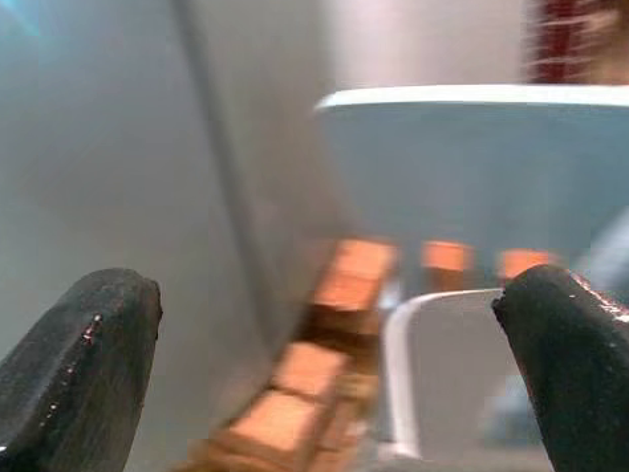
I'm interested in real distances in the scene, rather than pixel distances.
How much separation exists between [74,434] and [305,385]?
800mm

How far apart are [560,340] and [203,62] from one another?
567 mm

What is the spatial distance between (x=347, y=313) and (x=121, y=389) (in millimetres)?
891

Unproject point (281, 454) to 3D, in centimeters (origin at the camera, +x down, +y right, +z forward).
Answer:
(32.1, -4.8, 77.3)

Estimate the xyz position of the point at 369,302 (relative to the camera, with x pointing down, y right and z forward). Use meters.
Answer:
(0.120, 0.098, 0.962)

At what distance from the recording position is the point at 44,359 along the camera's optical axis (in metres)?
0.07

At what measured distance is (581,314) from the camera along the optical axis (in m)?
0.08

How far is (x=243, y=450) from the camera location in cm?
81.0

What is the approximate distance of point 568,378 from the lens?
8.0cm

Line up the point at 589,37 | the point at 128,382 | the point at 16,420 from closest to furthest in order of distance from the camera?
the point at 16,420, the point at 128,382, the point at 589,37

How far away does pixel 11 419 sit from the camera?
57 millimetres

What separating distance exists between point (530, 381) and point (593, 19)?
81.5 cm

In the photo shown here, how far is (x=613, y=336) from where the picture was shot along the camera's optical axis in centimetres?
7.3

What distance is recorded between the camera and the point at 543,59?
81.0 centimetres

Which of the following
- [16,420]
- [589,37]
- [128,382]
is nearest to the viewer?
[16,420]

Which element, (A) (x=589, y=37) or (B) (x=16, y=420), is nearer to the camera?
(B) (x=16, y=420)

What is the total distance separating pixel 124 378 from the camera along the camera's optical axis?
0.262 ft

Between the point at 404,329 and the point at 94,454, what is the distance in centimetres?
53.5

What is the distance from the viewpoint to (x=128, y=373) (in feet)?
0.27

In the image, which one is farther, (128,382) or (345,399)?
(345,399)

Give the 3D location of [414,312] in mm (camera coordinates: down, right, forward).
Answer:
(85, 111, 600)

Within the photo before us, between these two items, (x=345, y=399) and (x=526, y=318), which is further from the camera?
(x=345, y=399)
